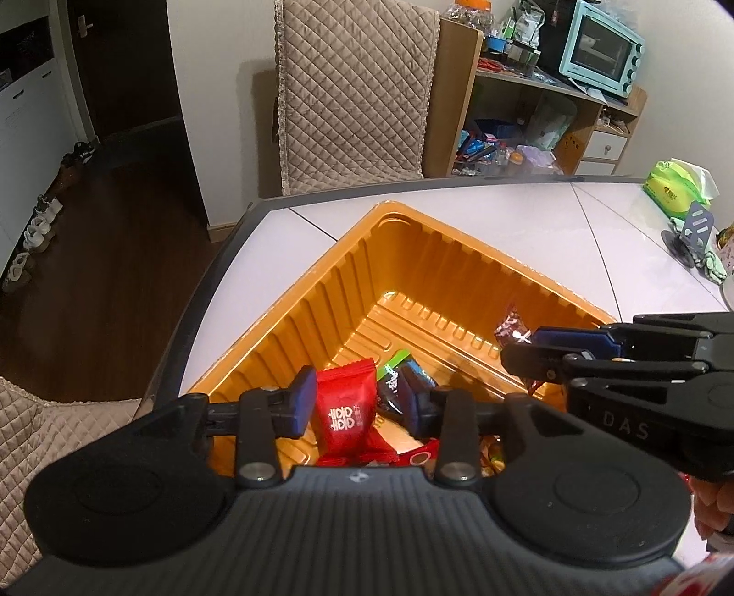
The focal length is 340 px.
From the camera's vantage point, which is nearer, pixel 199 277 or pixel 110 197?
pixel 199 277

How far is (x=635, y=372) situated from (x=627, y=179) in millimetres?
674

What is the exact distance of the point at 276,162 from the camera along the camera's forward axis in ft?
3.86

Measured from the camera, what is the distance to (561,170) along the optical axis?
1009 millimetres

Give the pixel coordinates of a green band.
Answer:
[395, 361]

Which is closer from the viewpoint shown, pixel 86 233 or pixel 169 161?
pixel 86 233

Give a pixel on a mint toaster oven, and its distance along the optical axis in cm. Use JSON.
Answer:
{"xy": [601, 50], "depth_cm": 74.9}

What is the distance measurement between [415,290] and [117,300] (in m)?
1.32

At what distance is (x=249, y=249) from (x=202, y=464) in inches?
10.78

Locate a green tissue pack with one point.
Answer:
(678, 188)

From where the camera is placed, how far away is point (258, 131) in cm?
106.4

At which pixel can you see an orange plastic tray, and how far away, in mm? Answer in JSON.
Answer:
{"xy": [320, 293], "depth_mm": 210}

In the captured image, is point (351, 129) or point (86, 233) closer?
point (351, 129)

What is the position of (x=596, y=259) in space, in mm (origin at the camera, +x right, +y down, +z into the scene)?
(292, -37, 345)

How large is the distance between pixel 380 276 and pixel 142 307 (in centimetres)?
119.3

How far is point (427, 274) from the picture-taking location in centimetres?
26.1

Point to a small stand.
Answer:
[692, 234]

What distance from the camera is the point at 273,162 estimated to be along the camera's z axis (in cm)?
117.6

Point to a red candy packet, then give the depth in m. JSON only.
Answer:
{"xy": [344, 407], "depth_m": 0.193}

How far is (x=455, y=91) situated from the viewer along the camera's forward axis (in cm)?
75.6

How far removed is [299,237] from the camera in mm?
326

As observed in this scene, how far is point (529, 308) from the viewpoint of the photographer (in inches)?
8.98

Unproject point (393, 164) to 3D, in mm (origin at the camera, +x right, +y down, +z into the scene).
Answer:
(107, -384, 1000)
